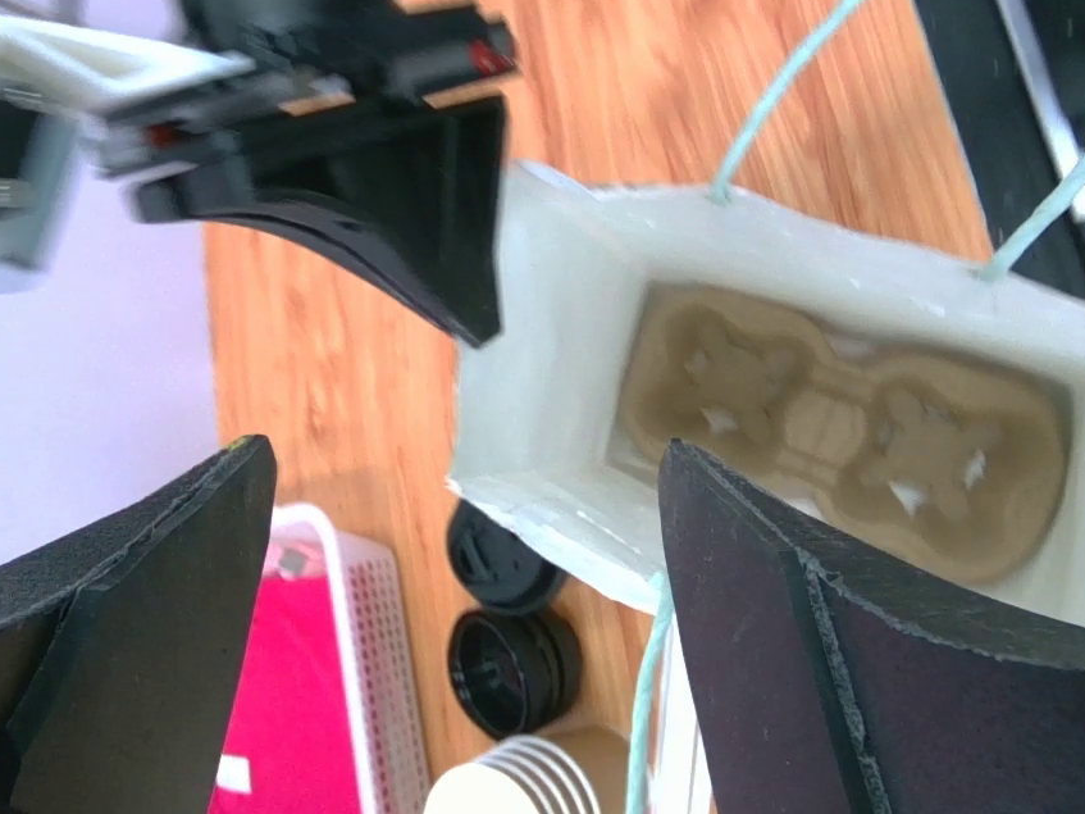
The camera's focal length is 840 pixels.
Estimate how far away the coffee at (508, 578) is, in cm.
53.3
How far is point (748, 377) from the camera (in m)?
0.477
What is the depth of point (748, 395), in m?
0.477
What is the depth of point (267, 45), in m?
0.184
